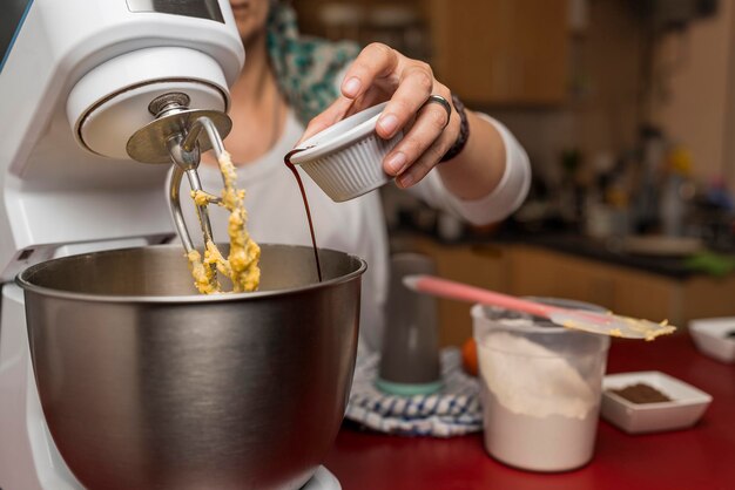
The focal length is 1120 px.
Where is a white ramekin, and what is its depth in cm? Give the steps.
Location: (348, 156)
Edge pixels: (312, 178), (399, 131)
Span in pixels = sqrt((399 - 312)^2 + (178 - 131)^2) = 99 px
Actual span ≈ 7.5 cm
Distance = focal length * actual span / span in pixels = 1120 * 7.5 / 99 = 84.8 cm
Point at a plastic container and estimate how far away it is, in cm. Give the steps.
Location: (539, 388)
Edge pixels: (523, 314), (555, 470)
Span in pixels = sqrt((555 - 523)^2 + (470 - 314)^2) = 159 px
Actual span ≈ 13.8 cm
Distance = focal length * actual span / span in pixels = 1120 * 13.8 / 159 = 97.2 cm
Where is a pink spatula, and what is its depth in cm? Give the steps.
Location: (541, 311)
Edge pixels: (403, 280), (671, 332)
Span in pixels = sqrt((671 - 403)^2 + (332 - 280)^2) = 273 px
Actual span ≈ 23.7 cm
Distance = focal length * actual span / span in pixels = 1120 * 23.7 / 273 = 97.2 cm
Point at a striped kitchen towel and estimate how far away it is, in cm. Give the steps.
Location: (417, 408)
Edge pixels: (350, 397), (479, 405)
Span in pixels = sqrt((479 - 350)^2 + (405 - 397)^2) = 129 px
Actual span ≈ 12.3 cm
Distance = focal length * actual span / span in pixels = 1120 * 12.3 / 129 = 106.8 cm
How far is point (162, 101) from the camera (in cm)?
82.1
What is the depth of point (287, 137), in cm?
139.0
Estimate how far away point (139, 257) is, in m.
0.902
